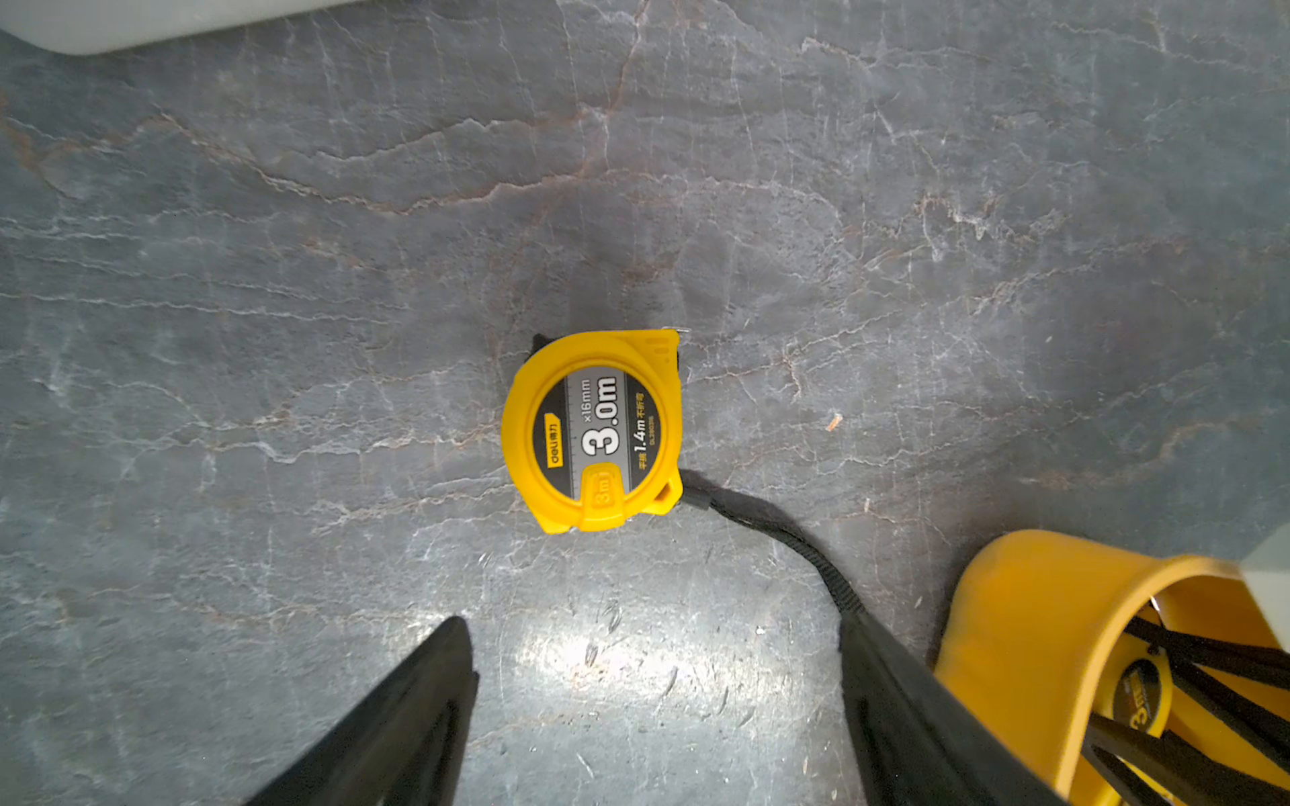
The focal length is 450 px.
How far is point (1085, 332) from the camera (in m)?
0.220
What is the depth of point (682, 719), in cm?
18.6
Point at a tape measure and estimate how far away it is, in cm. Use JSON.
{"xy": [593, 401], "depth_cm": 13.9}
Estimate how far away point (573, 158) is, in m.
0.164
